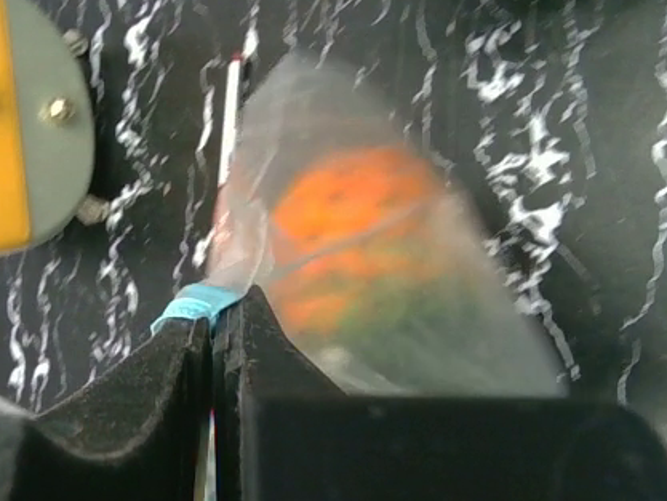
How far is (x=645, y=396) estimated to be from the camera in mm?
382

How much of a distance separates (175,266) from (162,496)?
19.64 inches

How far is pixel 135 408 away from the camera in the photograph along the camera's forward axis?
78mm

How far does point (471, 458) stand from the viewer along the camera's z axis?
0.111 feet

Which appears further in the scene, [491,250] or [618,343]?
[491,250]

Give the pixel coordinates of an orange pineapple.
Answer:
[346, 226]

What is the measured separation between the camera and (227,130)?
518 millimetres

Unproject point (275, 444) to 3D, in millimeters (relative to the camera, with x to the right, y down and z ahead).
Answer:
(-3, 11, 40)

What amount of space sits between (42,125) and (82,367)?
0.749ft

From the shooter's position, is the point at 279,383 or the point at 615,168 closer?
the point at 279,383

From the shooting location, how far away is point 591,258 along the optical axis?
1.291 feet

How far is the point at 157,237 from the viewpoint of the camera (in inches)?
22.32

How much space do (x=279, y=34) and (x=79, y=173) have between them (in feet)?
0.67

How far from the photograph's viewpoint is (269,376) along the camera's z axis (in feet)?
0.30

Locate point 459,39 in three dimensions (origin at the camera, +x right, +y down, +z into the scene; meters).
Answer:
(0.076, -0.128, 0.426)

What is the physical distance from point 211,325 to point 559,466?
96mm

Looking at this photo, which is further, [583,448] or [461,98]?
[461,98]

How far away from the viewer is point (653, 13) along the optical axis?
1.222 ft
